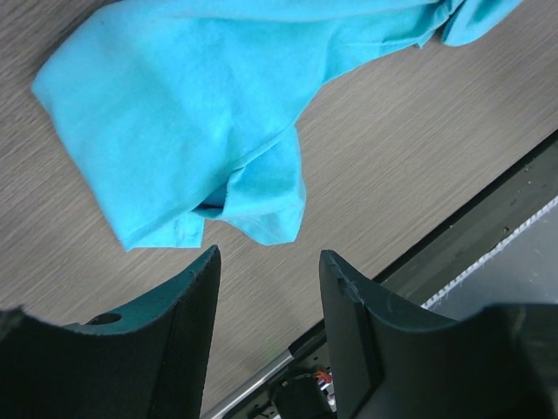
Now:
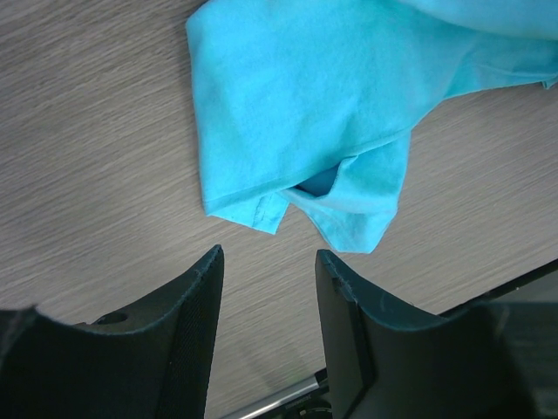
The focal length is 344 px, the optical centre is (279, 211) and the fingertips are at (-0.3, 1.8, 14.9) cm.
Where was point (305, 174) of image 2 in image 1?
[202, 194]
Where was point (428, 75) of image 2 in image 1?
[297, 69]
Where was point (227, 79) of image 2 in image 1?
[95, 130]
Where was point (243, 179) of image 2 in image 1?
[147, 213]
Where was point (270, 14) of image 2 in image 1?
[112, 60]
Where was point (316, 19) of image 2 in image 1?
[163, 51]
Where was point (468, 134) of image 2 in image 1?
[359, 108]
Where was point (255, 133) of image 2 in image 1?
[141, 171]
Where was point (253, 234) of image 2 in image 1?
[181, 252]
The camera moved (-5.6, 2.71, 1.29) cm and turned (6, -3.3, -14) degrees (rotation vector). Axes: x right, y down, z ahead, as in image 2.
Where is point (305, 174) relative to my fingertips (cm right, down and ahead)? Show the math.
In image 1: (202, 194)
Lens distortion: small
Corrected for the turn = (202, 194) rotated by (-6, 3.3, 14) degrees = (224, 214)
Disparity in x = 224 - 305 = -81 px
Pixels from centre = 224 - 279 = -55 px
Depth = (focal length * move right - pixels from centre * move ahead) / disparity = (344 * (-5.6) - (-55) * 1.29) / (-81) = (-1926.4 - (-70.95)) / (-81) = -1855.45 / (-81) = 22.9 cm
Right of the camera = (x - centre x) * depth / focal length = (305 - 279) * 22.9 / 344 = 1.7 cm
Down from the camera = (y - centre y) * depth / focal length = (174 - 211) * 22.9 / 344 = -2.5 cm
From the fingertips = (right, down, depth) - fingertips = (1.7, -2.5, 22.9) - (-0.3, 1.8, 14.9) = (2.0, -4.3, 8.0) cm
Would closing now pinch that exact spot? no
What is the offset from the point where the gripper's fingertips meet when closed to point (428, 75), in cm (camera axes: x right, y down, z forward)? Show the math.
In image 1: (297, 69)
Lens distortion: small
Corrected for the turn = (297, 69) rotated by (-6, 3.3, 14) degrees = (344, 119)
Disparity in x = 344 - 428 = -84 px
Pixels from centre = 344 - 279 = 65 px
Depth = (focal length * move right - pixels from centre * move ahead) / disparity = (344 * (-5.6) - 65 * 1.29) / (-84) = (-1926.4 - 83.85) / (-84) = -2010.25 / (-84) = 23.9 cm
Right of the camera ≈ 10.5 cm
Down from the camera ≈ -9.6 cm
From the fingertips = (right, down, depth) - fingertips = (10.5, -9.6, 23.9) - (-0.3, 1.8, 14.9) = (10.8, -11.4, 9.0) cm
Would closing now pinch that exact spot? no
